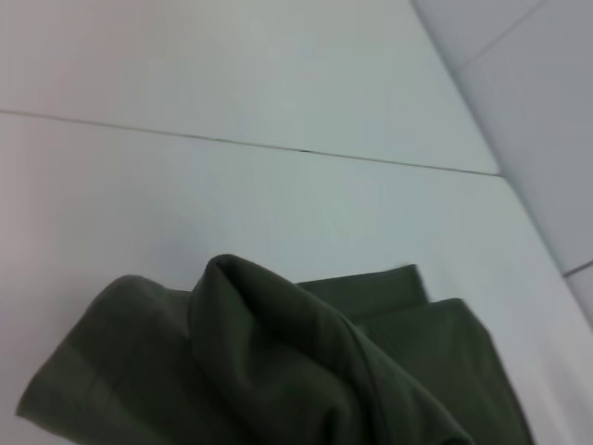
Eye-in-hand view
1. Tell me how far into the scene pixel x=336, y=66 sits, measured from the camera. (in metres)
Approximately 0.711m.
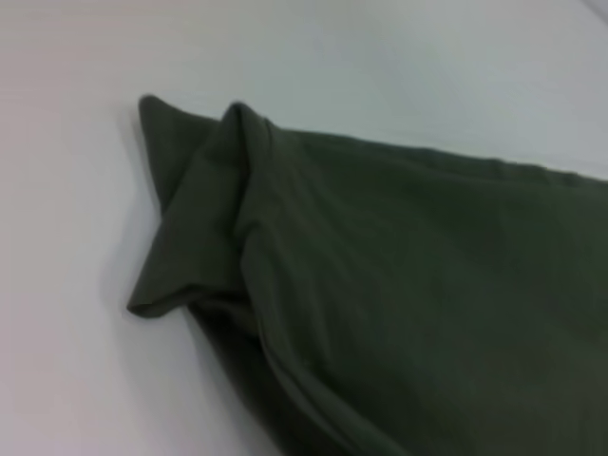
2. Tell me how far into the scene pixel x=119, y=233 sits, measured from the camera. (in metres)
Approximately 0.247m.
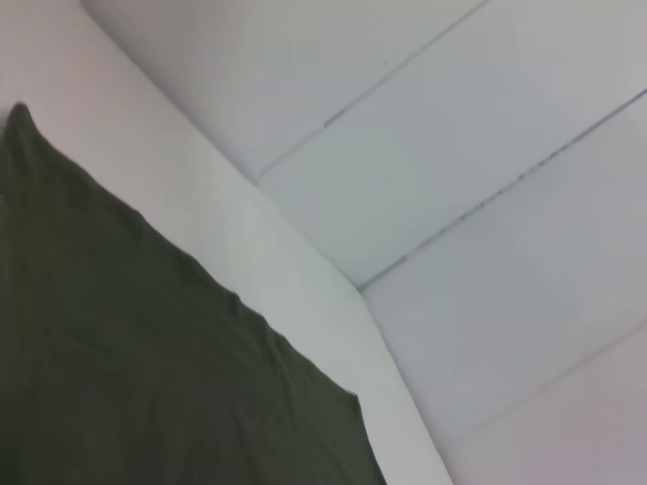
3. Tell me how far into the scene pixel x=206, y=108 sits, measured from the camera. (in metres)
Approximately 0.965m.
